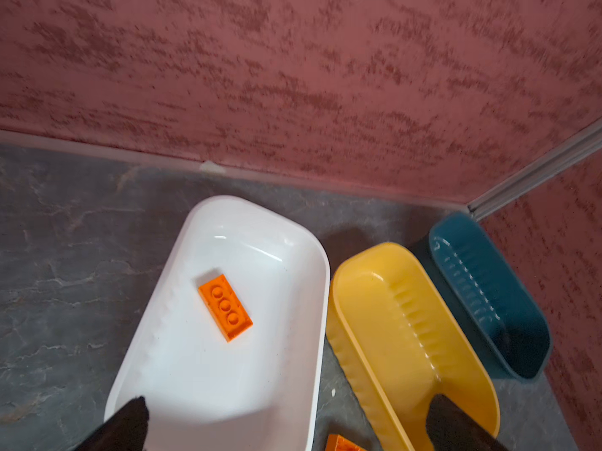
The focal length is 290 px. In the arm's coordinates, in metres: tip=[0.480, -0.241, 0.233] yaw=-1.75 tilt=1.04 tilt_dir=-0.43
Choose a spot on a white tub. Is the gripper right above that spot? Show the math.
White tub: at (236, 385)
Spot straight below the gripper: (192, 423)
Offset right in the image ~ 0.039 m
Offset up in the image ~ 0.032 m
Image right, in the arm's axes = (cos(yaw), sin(yaw)) = (cos(-1.75), sin(-1.75)) = (-0.178, -0.984)
Image up, in the arm's axes = (-sin(yaw), cos(yaw)) = (0.984, -0.178)
Move = offset right * image right + offset up * image up = 0.039 * (-0.178, -0.984) + 0.032 * (0.984, -0.178) = (0.025, -0.044) m
New position = tip + move = (0.480, -0.241) + (0.025, -0.044) = (0.505, -0.285) m
Length of the move = sqrt(0.025**2 + (-0.044)**2) = 0.051 m
Lined up (within 0.02 m)? 0.051 >= 0.02, so no
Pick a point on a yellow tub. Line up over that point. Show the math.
Yellow tub: at (402, 332)
Spot straight below the gripper: (192, 423)
Offset right in the image ~ 0.276 m
Offset up in the image ~ 0.107 m
Image right, in the arm's axes = (cos(yaw), sin(yaw)) = (cos(-1.75), sin(-1.75)) = (-0.178, -0.984)
Image up, in the arm's axes = (-sin(yaw), cos(yaw)) = (0.984, -0.178)
Move = offset right * image right + offset up * image up = 0.276 * (-0.178, -0.984) + 0.107 * (0.984, -0.178) = (0.056, -0.291) m
New position = tip + move = (0.480, -0.241) + (0.056, -0.291) = (0.536, -0.532) m
Length of the move = sqrt(0.056**2 + (-0.291)**2) = 0.296 m
Lined up already (within 0.02 m)? 0.296 >= 0.02, so no
